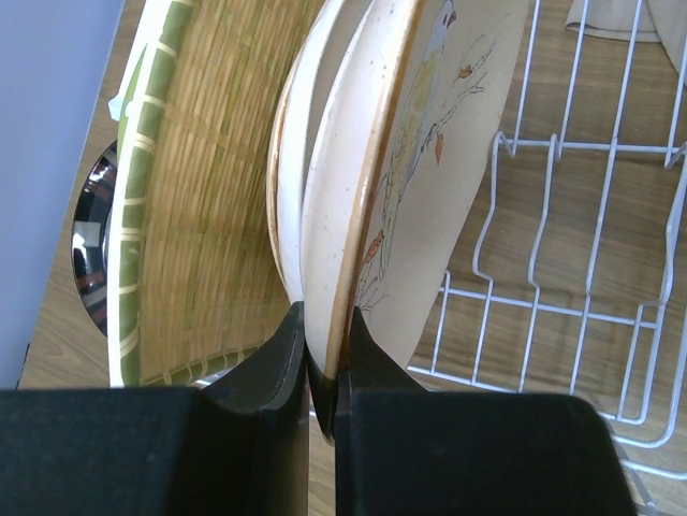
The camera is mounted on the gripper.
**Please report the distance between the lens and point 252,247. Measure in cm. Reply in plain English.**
Estimated at 21.8 cm.

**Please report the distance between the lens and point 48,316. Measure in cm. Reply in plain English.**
Estimated at 47.2 cm.

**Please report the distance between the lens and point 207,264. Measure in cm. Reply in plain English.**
Estimated at 18.5 cm.

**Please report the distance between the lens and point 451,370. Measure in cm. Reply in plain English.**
Estimated at 32.3 cm.

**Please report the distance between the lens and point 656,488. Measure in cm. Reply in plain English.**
Estimated at 27.5 cm.

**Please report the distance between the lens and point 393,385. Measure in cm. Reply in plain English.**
Estimated at 8.0 cm.

